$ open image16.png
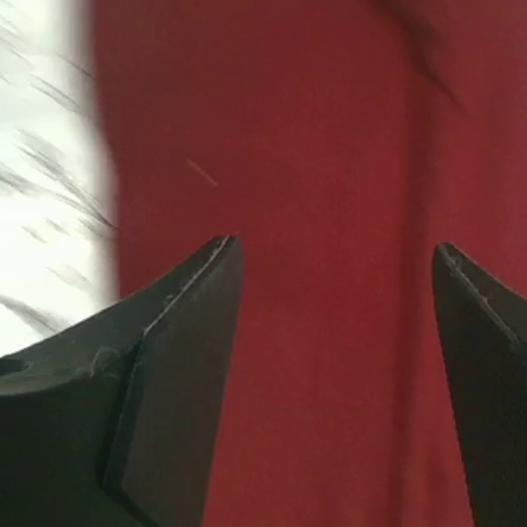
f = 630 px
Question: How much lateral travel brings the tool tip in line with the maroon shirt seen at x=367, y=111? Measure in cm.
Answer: 1.1 cm right

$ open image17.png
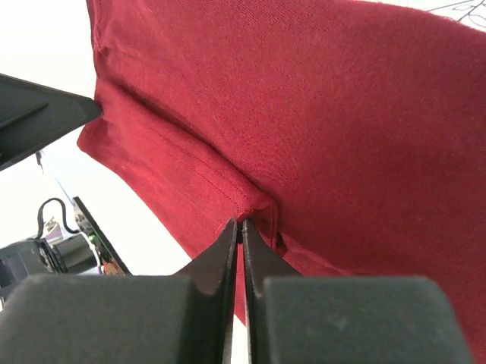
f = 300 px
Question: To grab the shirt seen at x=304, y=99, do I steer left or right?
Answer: right

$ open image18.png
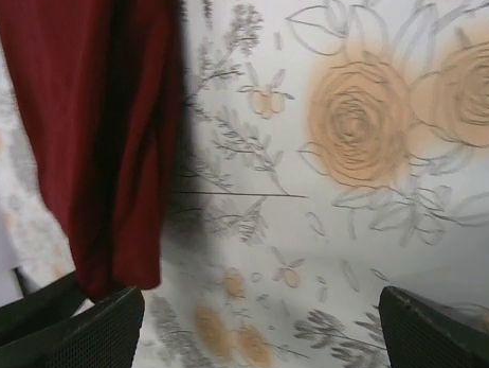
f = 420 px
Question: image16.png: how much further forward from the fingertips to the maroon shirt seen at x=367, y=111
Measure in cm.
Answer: 6.9 cm

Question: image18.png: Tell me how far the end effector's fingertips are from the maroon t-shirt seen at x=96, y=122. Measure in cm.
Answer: 10.8 cm

